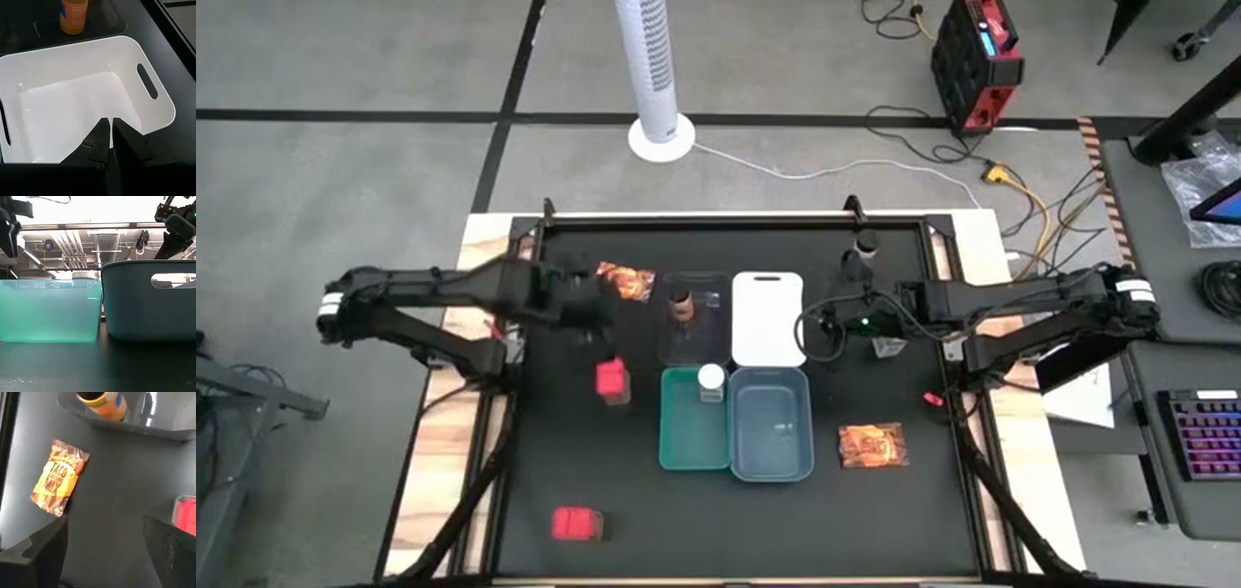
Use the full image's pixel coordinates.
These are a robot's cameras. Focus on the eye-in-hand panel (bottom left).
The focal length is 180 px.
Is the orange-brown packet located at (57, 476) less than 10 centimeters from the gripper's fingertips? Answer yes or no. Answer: No.
